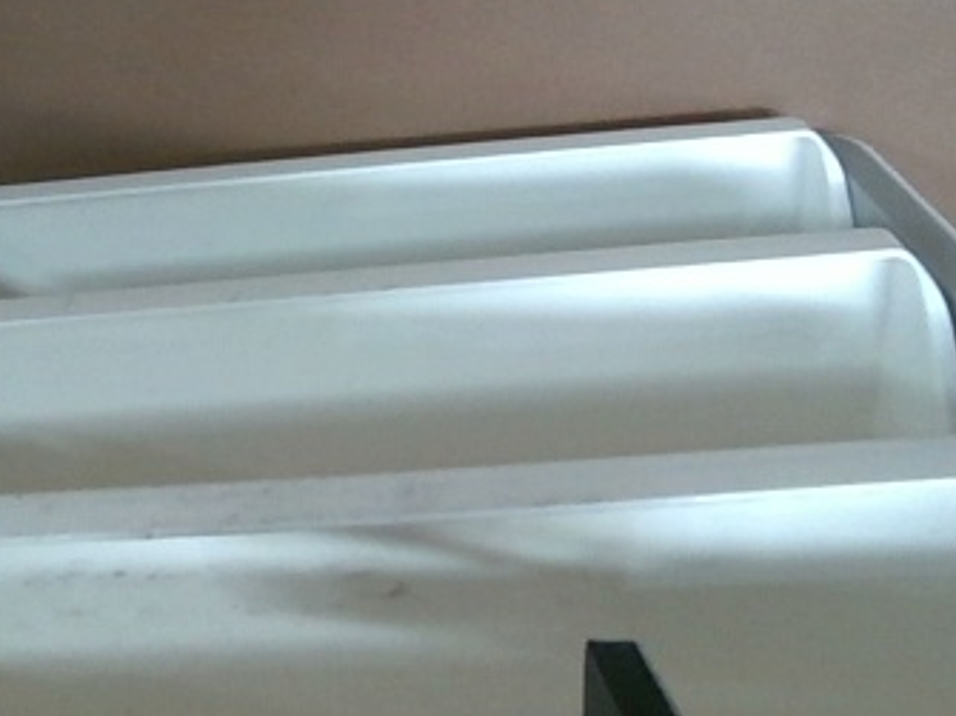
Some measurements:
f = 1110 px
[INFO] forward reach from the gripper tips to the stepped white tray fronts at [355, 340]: 8.4 cm.
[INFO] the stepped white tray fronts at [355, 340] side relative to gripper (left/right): Right.
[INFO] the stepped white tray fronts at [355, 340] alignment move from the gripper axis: Right: 1.5 cm / up: 3.5 cm.
